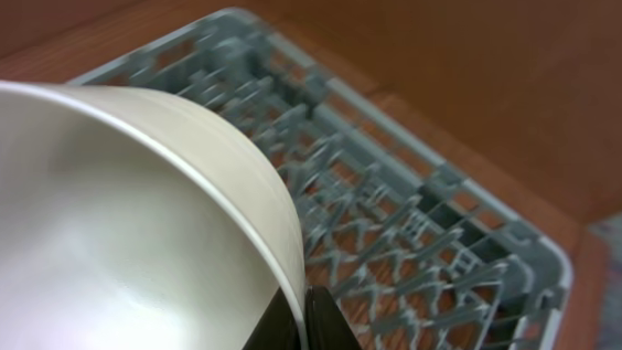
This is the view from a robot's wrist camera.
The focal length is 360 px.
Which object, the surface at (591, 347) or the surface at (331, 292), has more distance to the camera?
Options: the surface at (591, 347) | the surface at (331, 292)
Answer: the surface at (591, 347)
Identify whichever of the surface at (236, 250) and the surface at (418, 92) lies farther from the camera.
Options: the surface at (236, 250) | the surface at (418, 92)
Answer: the surface at (418, 92)
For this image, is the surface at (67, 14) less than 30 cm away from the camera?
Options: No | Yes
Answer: No
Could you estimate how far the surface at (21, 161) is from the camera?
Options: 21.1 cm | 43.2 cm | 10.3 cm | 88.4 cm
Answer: 10.3 cm
